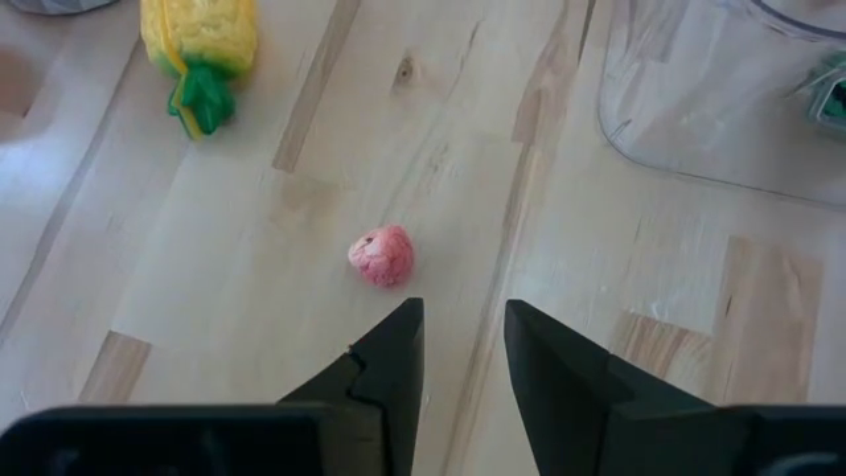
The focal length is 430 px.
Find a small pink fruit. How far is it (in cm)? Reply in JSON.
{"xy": [384, 255], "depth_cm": 18.1}
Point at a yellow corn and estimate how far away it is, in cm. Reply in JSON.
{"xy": [197, 41], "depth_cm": 18.4}
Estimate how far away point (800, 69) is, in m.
0.214
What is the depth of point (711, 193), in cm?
20.3
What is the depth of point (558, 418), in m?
0.073
